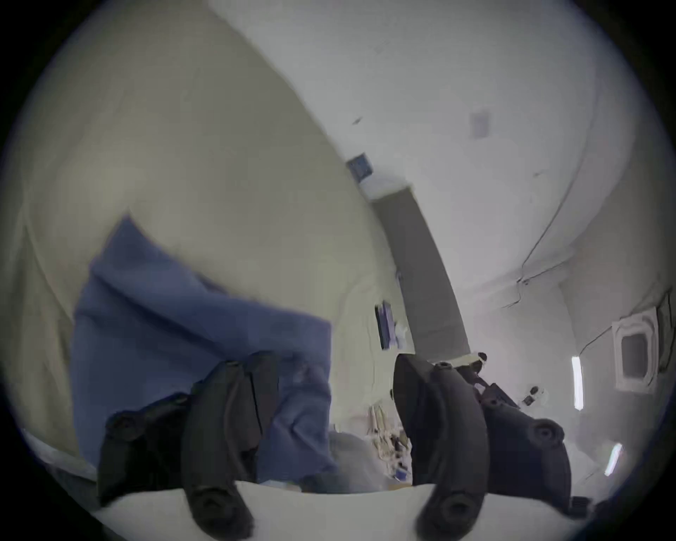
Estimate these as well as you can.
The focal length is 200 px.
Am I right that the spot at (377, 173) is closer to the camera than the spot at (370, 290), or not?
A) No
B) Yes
A) No
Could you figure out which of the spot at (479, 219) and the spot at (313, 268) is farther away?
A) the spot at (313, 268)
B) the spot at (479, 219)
B) the spot at (479, 219)
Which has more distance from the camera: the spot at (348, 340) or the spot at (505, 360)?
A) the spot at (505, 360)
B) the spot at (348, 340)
A) the spot at (505, 360)
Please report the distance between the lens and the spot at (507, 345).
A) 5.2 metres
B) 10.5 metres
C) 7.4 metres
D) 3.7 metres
D) 3.7 metres
